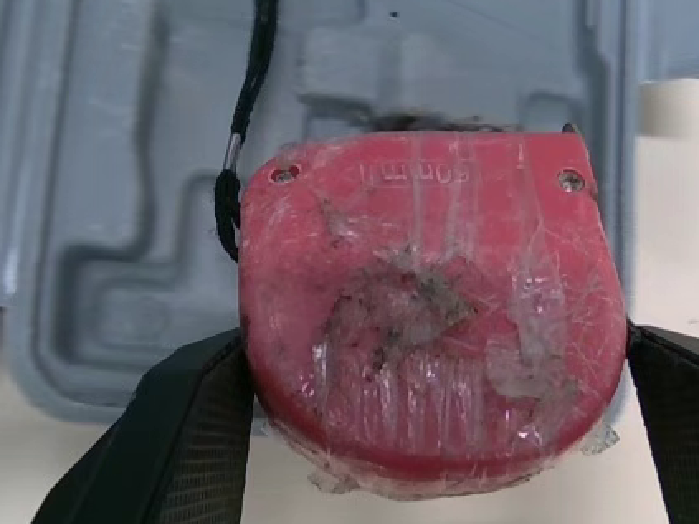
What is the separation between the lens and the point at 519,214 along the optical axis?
9.2 centimetres

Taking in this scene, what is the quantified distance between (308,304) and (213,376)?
0.051 ft

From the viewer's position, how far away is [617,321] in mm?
87

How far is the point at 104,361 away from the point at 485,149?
0.076m

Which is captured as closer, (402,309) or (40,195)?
(402,309)

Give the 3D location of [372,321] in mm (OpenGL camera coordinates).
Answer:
(3, -8, -85)

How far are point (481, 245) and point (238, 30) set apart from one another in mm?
75

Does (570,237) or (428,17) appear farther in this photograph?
(428,17)

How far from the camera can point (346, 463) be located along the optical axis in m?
0.082

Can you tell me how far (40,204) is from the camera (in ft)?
0.388

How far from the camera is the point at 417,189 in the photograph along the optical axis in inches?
3.68

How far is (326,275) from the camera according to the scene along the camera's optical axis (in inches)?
3.45

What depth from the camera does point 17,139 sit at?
0.119 meters

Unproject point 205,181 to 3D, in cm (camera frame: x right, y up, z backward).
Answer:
(-2.8, 1.6, -12.6)

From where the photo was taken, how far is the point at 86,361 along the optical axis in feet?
0.380

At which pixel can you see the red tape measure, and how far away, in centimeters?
(435,273), 8.6 centimeters

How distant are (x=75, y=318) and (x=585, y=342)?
8.7 centimetres
